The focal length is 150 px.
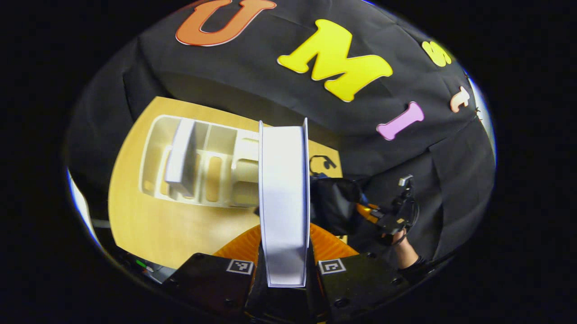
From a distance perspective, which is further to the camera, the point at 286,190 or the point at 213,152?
the point at 213,152

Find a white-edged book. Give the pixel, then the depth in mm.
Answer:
(284, 198), 102 mm

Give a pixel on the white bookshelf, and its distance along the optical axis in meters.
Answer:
(198,166), 0.444 meters

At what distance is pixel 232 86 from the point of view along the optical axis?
433 mm

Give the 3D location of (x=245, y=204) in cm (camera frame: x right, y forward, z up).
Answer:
(-11.5, 36.6, -12.7)

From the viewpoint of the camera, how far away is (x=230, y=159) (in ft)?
1.686

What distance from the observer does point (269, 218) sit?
9.9cm

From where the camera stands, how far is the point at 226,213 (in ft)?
1.486

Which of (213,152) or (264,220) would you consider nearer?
(264,220)

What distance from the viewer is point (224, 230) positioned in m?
0.423

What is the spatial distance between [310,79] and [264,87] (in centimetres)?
16.8

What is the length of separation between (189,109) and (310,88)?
0.532 m

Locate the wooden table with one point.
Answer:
(153, 225)

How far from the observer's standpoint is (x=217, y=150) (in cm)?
47.2

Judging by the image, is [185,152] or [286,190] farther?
[185,152]

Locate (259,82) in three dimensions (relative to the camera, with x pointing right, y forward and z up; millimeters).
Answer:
(-101, 424, 330)

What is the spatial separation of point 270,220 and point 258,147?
33.9cm

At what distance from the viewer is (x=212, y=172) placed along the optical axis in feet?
1.562

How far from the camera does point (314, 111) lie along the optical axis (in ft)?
1.859

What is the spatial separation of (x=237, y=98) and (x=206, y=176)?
37.0cm

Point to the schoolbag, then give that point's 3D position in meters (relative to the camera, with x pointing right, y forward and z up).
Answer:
[333,202], at (0.163, 0.471, -0.156)
